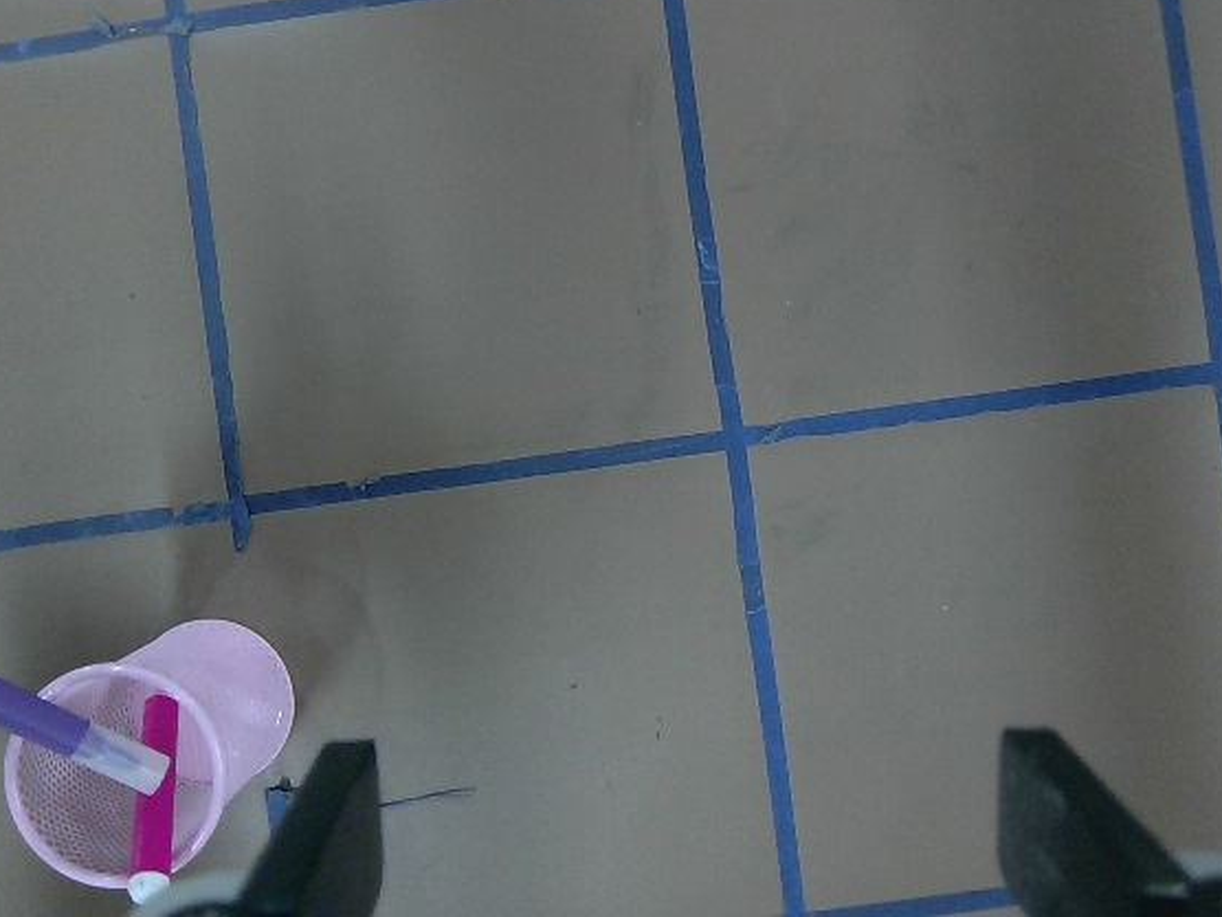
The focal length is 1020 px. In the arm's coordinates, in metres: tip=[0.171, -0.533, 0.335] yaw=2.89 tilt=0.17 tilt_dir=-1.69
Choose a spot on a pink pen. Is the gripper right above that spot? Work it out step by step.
Pink pen: at (150, 867)
Going straight down, the gripper lands at: (650, 546)
Offset right in the image ≈ -0.203 m
Offset up in the image ≈ -0.115 m
Image right, in the arm's axes = (cos(yaw), sin(yaw)) = (cos(2.89), sin(2.89)) = (-0.969, 0.249)
Image up, in the arm's axes = (-sin(yaw), cos(yaw)) = (-0.249, -0.969)
Move = offset right × image right + offset up × image up = -0.203 × (-0.969, 0.249) + (-0.115) × (-0.249, -0.969) = (0.225, 0.061) m
Target = tip + move = (0.171, -0.533) + (0.225, 0.061) = (0.396, -0.472) m
Length of the move = √(0.225² + 0.061²) = 0.233 m
Lined up (within 0.02 m)? 0.233 ≥ 0.02, so no
